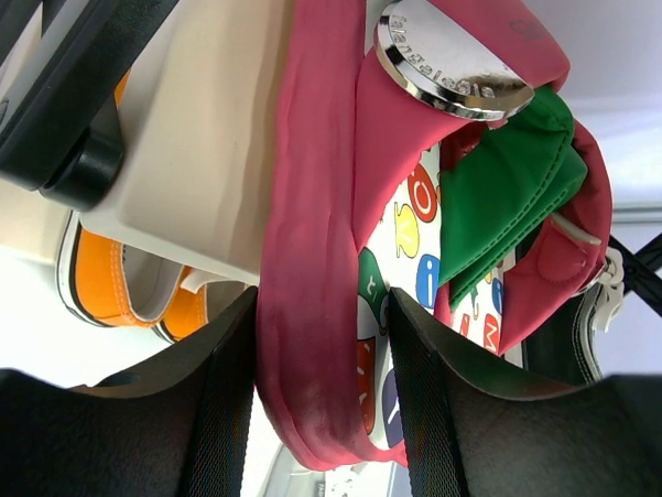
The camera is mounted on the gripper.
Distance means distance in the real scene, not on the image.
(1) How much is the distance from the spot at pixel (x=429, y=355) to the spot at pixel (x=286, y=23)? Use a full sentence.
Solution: The segment joining the spot at pixel (x=429, y=355) and the spot at pixel (x=286, y=23) has a length of 13.3 cm.
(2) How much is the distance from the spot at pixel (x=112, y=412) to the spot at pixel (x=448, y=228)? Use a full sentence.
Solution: The segment joining the spot at pixel (x=112, y=412) and the spot at pixel (x=448, y=228) has a length of 15.8 cm.
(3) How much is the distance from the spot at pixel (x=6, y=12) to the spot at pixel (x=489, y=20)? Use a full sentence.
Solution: The segment joining the spot at pixel (x=6, y=12) and the spot at pixel (x=489, y=20) has a length of 21.5 cm.
